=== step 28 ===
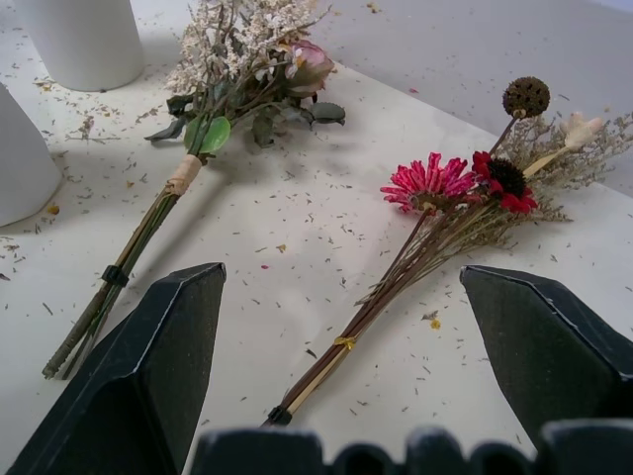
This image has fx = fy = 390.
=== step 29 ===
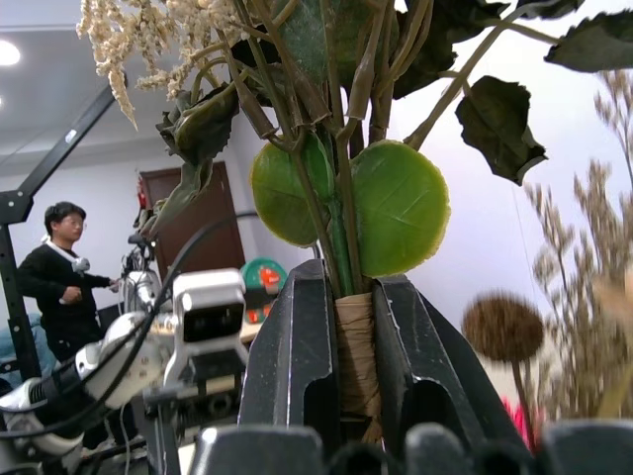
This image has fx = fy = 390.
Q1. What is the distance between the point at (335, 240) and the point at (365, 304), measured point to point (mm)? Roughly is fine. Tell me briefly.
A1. Looks like 15 mm.

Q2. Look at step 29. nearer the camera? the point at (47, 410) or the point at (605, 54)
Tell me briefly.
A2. Going with the point at (605, 54).

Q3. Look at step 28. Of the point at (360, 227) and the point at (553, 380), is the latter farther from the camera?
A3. No.

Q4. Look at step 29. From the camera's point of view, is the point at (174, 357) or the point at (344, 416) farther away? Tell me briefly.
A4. My answer is the point at (174, 357).

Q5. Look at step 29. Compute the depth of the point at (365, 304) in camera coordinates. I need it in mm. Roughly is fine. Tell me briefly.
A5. Somewhere near 81 mm.

